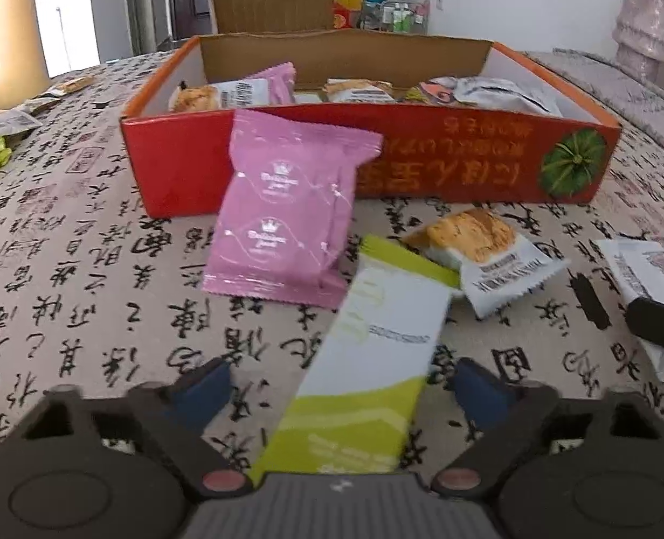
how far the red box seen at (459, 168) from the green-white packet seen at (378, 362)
Approx. 5.6 in.
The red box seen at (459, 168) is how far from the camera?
Approx. 9.1 in.
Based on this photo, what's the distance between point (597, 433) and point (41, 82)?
Approx. 28.6 in.
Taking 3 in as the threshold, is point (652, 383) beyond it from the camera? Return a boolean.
True
